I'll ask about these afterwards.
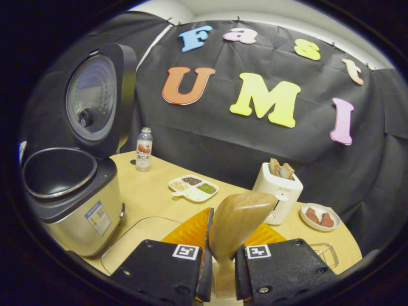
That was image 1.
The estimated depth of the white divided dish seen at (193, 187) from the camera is 488 millimeters.
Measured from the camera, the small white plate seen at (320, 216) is 329 millimeters away.
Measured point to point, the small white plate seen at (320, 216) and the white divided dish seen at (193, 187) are 526 millimeters apart.
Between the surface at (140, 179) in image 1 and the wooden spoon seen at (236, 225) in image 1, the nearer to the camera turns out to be the wooden spoon seen at (236, 225) in image 1.
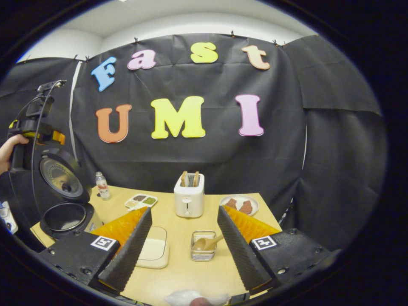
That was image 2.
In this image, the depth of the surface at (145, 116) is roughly 846 millimeters.
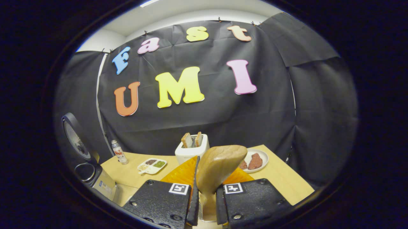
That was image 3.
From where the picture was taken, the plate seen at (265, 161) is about 384 millimeters away.
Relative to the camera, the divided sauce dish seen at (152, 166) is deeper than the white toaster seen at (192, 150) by 108 millimeters.
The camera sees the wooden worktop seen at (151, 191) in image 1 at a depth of 427 millimeters.
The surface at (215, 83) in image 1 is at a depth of 707 millimeters.
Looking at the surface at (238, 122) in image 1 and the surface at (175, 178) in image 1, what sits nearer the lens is the surface at (175, 178) in image 1.
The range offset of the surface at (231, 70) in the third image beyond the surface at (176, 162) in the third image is 131 millimeters.
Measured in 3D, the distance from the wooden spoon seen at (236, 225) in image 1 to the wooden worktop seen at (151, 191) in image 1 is 425 millimeters.
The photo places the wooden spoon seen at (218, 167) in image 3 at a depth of 67 millimeters.
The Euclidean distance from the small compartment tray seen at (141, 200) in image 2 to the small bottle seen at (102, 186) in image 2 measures 256 millimeters.
